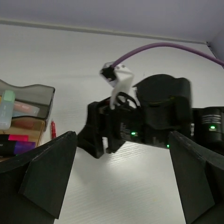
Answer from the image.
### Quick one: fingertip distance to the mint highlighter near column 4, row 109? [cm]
28.8

